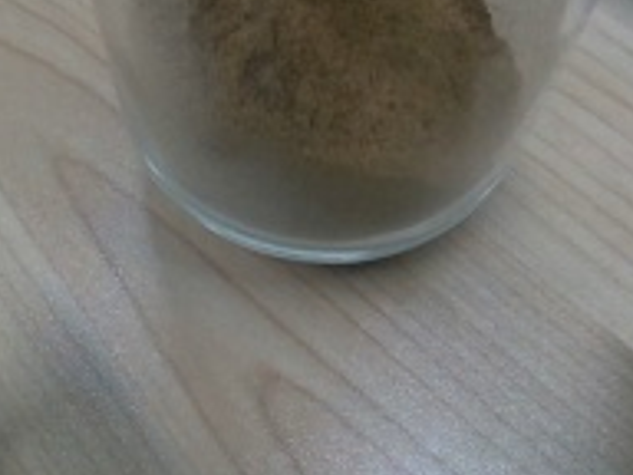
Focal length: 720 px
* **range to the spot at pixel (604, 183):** 13.6 centimeters
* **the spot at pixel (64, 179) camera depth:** 13.1 centimeters
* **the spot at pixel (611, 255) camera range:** 12.8 centimeters
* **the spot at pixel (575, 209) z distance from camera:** 13.3 centimeters
